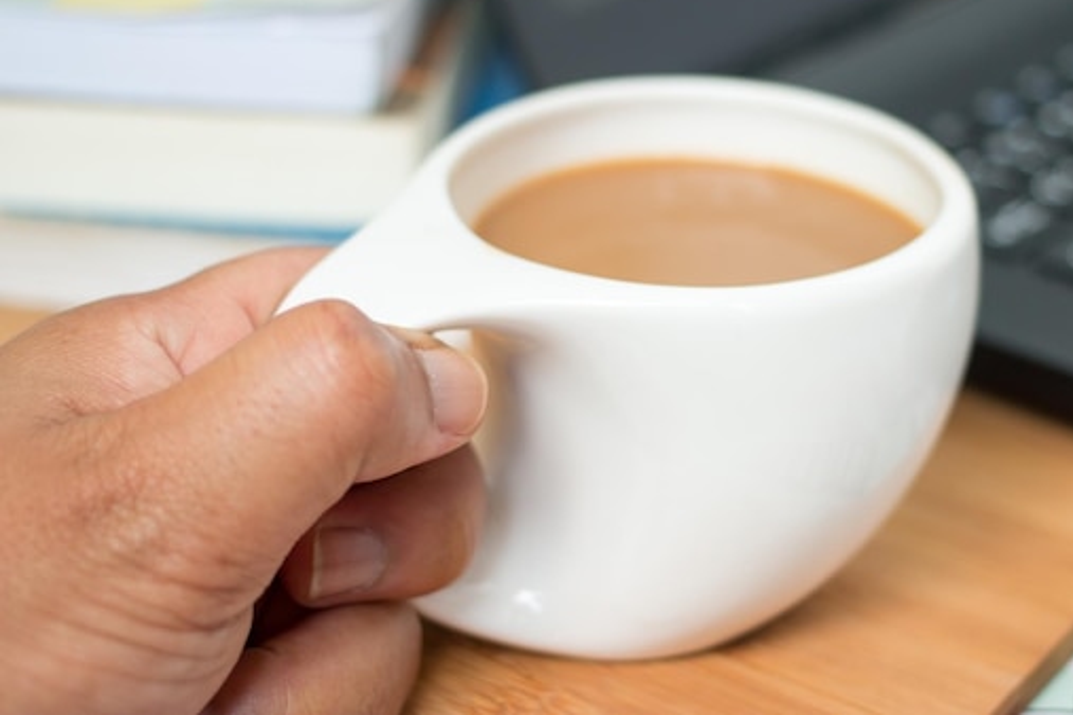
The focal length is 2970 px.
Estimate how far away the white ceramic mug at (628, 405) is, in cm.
44.2
